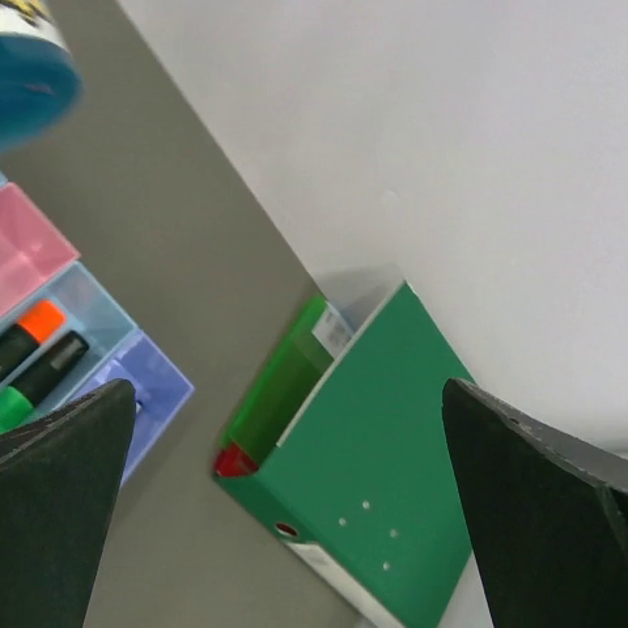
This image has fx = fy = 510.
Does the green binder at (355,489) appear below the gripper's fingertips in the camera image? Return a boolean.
True.
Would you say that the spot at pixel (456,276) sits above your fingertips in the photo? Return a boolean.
True.
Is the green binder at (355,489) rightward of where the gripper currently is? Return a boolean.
True
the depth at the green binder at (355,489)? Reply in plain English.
21.2 inches.
